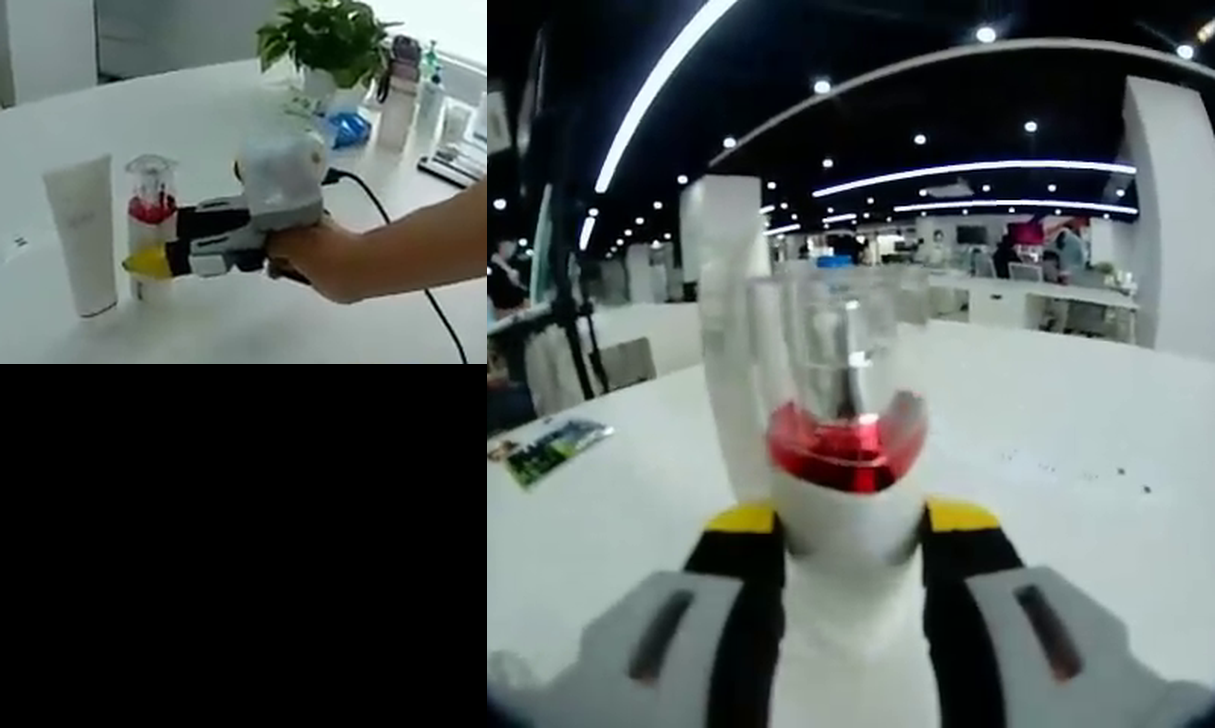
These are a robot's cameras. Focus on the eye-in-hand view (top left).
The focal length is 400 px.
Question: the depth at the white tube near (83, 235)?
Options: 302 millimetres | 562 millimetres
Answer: 302 millimetres

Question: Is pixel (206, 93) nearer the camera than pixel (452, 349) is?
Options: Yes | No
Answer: No

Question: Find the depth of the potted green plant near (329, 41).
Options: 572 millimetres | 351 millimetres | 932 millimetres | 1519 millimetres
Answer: 932 millimetres

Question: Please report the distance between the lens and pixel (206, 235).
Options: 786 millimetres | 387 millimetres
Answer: 387 millimetres

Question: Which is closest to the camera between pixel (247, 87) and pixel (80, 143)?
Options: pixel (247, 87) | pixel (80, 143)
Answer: pixel (80, 143)

